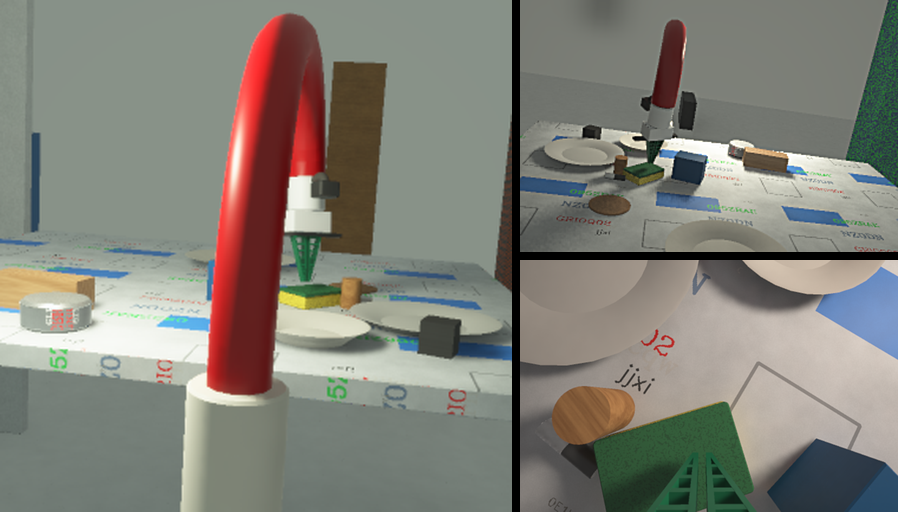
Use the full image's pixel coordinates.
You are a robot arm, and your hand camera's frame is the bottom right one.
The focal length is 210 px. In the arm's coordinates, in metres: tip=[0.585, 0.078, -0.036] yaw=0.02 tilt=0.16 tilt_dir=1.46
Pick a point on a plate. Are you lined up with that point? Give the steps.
Plate: pixel (594, 280)
Spot straight below the gripper: (701, 456)
Error right in the picture ≈ -0.088 m
Error up in the picture ≈ 0.132 m
Picture right, in the arm's axes = (cos(yaw), sin(yaw)) = (cos(0.02), sin(0.02)) = (1.000, 0.020)
Picture up, in the arm's axes = (-sin(yaw), cos(yaw)) = (-0.020, 1.000)
Move = error right * picture right + error up * picture up = -0.088 * (1.000, 0.020) + 0.132 * (-0.020, 1.000) = (-0.091, 0.130) m
Target = tip + move = (0.585, 0.078) + (-0.091, 0.130) = (0.494, 0.208) m
Distance to move = sqrt((-0.091)^2 + 0.130^2) = 0.159 m
Lined up (within 0.02 m)? 0.159 >= 0.02, so no
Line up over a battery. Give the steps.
Battery: pixel (569, 451)
Spot straight below the gripper: (701, 456)
Error right in the picture ≈ -0.088 m
Error up in the picture ≈ 0.002 m
Picture right, in the arm's axes = (cos(yaw), sin(yaw)) = (cos(0.02), sin(0.02)) = (1.000, 0.020)
Picture up, in the arm's axes = (-sin(yaw), cos(yaw)) = (-0.020, 1.000)
Move = error right * picture right + error up * picture up = -0.088 * (1.000, 0.020) + 0.002 * (-0.020, 1.000) = (-0.088, 0.000) m
Target = tip + move = (0.585, 0.078) + (-0.088, 0.000) = (0.497, 0.078) m
Distance to move = sqrt((-0.088)^2 + 0.000^2) = 0.088 m
Already lined up (within 0.02 m)? 0.088 >= 0.02, so no
